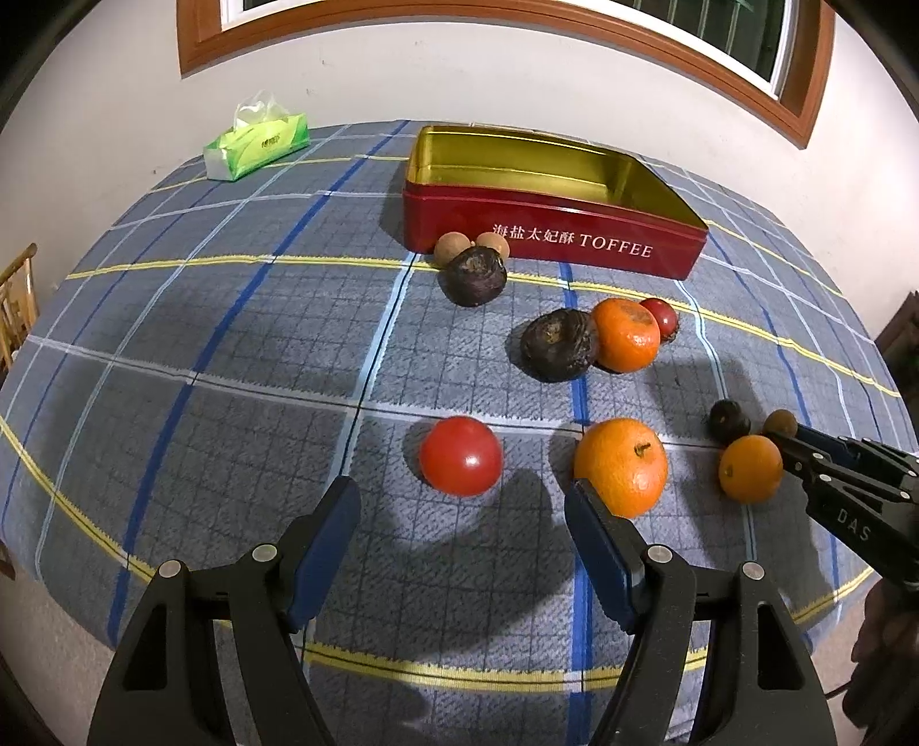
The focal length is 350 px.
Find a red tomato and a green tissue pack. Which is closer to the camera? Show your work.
Red tomato: at (460, 457), depth ≈ 12.2 cm
Green tissue pack: at (255, 144), depth ≈ 31.2 cm
Compare the depths: 12.2 < 31.2
Closer to the camera: red tomato
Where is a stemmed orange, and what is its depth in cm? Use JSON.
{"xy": [621, 466], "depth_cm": 11.8}
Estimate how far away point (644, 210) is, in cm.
30.3
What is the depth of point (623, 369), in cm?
17.1
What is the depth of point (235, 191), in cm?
30.4
